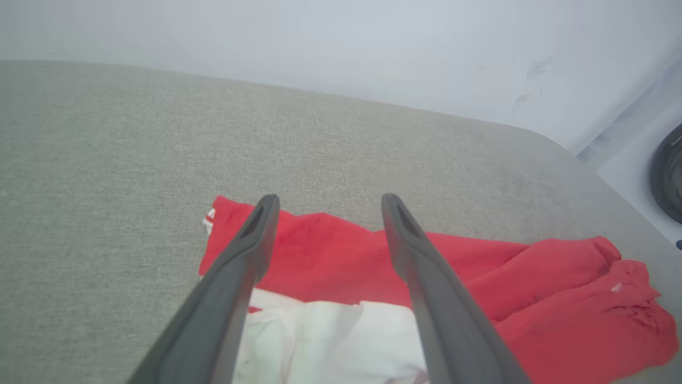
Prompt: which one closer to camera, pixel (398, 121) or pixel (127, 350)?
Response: pixel (127, 350)

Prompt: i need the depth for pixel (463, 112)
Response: around 74.2 centimeters

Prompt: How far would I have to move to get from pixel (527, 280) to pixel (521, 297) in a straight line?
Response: around 1.9 centimeters

